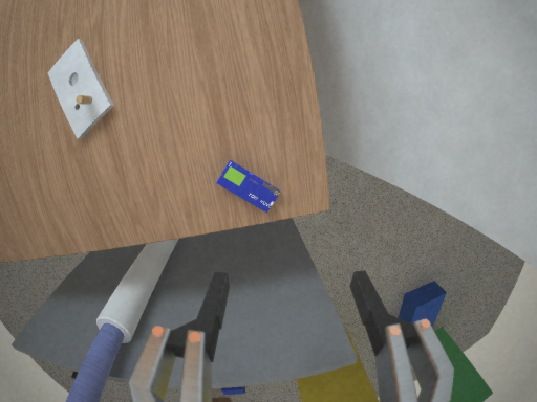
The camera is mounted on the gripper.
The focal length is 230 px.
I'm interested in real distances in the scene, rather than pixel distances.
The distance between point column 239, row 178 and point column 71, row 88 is 11.7 in.
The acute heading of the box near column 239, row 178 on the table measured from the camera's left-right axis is 34 deg.
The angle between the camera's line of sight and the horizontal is 70 deg.
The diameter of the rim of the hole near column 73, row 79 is 0.8 in.
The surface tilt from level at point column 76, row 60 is 0 deg.
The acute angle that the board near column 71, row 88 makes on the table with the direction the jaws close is 60 deg.
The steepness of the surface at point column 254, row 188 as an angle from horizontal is 0 deg.
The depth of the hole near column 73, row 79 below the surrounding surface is 0.3 in.
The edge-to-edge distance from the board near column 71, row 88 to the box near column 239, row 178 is 7.4 in.
